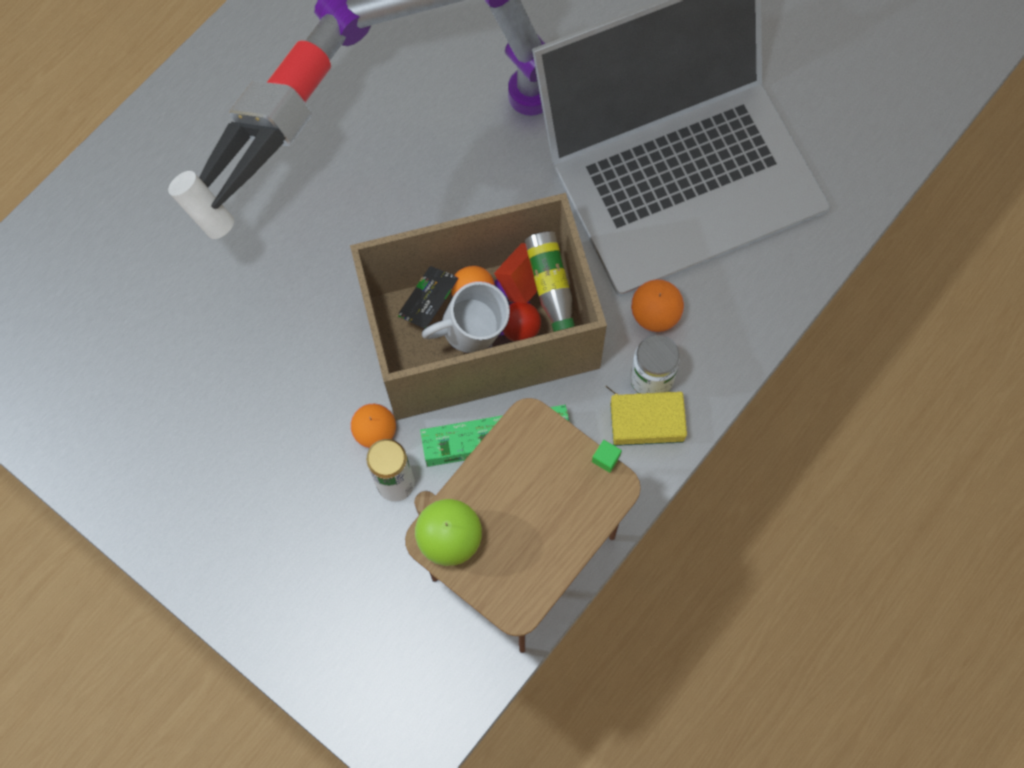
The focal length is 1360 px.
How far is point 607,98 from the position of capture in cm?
198.1

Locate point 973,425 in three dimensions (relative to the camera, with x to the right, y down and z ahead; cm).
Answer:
(90.5, 8.1, 267.4)

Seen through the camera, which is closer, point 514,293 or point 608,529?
point 608,529

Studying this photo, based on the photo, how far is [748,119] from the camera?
6.747 ft

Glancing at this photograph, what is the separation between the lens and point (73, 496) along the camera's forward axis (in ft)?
6.208

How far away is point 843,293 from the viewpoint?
2.767 metres

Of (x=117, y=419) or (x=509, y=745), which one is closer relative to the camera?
(x=117, y=419)

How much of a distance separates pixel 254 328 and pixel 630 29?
682 millimetres

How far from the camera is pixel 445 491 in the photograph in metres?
1.617

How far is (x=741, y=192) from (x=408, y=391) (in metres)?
0.594

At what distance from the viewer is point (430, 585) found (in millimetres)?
1847

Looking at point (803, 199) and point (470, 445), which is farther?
point (803, 199)

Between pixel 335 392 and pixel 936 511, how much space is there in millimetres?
1287

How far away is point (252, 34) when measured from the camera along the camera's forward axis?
6.984 feet

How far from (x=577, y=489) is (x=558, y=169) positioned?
2.003 ft

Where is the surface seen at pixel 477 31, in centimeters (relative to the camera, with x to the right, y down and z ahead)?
(-5.4, -54.9, 212.6)

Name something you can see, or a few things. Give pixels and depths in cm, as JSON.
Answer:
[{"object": "bottle", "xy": [551, 279], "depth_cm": 183.0}, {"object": "sponge", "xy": [648, 418], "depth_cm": 188.3}]

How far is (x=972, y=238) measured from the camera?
2803 mm
